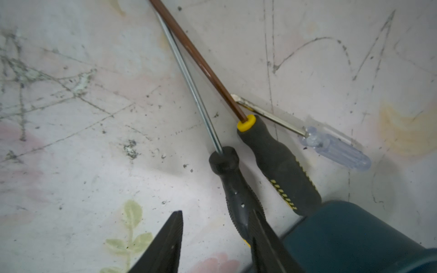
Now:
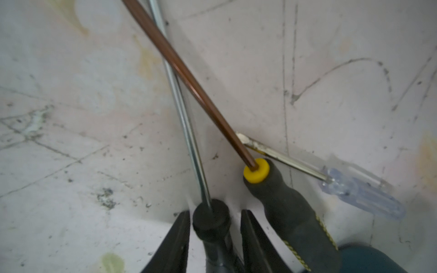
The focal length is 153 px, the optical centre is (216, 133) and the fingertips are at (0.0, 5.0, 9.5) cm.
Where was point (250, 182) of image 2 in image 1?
[241, 131]
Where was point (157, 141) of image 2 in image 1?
[171, 100]
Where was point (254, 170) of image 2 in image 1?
[245, 121]
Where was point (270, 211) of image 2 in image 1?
[259, 156]
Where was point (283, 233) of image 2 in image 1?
[270, 172]
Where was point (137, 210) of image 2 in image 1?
[154, 160]
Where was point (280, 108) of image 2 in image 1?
[265, 76]
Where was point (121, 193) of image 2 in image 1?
[143, 145]
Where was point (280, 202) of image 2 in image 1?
[265, 144]
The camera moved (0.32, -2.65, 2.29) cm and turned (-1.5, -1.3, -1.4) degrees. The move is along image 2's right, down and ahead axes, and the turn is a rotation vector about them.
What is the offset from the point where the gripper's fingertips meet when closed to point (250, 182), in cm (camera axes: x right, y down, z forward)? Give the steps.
In image 1: (241, 131)
Lens distortion: small
With the camera's turn undone = (241, 131) rotated by (1.5, 1.3, 1.4) degrees = (245, 128)
Shift in y = 128 - 182 = -54 px
Pixels from centre = 128 - 133 = -5 px
Depth = (focal length * move down - pixels from centre * move ahead) / shift = (153 * (-2.65) - (-5) * 2.29) / (-54) = (-405.45 - (-11.45)) / (-54) = -394 / (-54) = 7.3 cm
Right of the camera = (x - centre x) * depth / focal length = (250 - 216) * 7.3 / 153 = 1.6 cm
Down from the camera = (y - centre y) * depth / focal length = (182 - 133) * 7.3 / 153 = 2.3 cm
Offset = (right, down, depth) - fingertips = (1.6, 2.3, 7.3) - (0.0, 5.0, 9.5) = (1.6, -2.7, -2.2) cm
Would closing now pinch that exact spot? no
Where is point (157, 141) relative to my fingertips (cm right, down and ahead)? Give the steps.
In image 1: (171, 100)
Lens distortion: small, but non-square pixels can throw off triangulation
Depth by eye: about 7.5 cm
Right of the camera = (x - centre x) * depth / focal length = (157 - 216) * 7.5 / 153 = -2.9 cm
Down from the camera = (y - centre y) * depth / focal length = (141 - 133) * 7.5 / 153 = 0.4 cm
Offset = (right, down, depth) - fingertips = (-2.9, 0.4, 7.5) - (0.0, 5.0, 9.5) = (-2.9, -4.6, -2.0) cm
Would closing now pinch that exact spot? no
